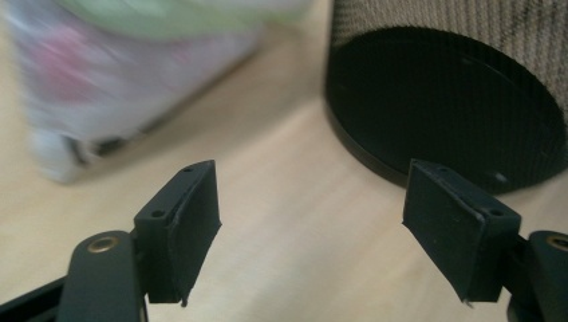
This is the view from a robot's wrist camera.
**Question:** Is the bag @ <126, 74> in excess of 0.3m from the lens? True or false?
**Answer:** false

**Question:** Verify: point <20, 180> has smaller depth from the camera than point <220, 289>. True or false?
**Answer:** false

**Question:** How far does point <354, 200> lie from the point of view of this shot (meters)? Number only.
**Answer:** 0.218

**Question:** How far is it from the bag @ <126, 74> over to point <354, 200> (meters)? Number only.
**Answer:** 0.179

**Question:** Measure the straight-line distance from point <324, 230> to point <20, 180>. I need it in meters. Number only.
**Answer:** 0.227

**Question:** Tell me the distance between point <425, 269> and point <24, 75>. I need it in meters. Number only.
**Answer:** 0.273

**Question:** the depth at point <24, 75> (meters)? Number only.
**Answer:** 0.167

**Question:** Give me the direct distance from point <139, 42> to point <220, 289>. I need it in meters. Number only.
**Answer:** 0.163

